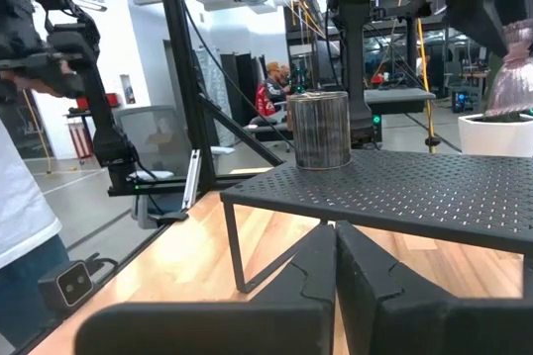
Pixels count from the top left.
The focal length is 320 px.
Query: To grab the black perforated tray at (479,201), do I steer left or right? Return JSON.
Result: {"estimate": "right"}
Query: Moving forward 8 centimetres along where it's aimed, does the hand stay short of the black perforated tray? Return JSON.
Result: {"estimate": true}
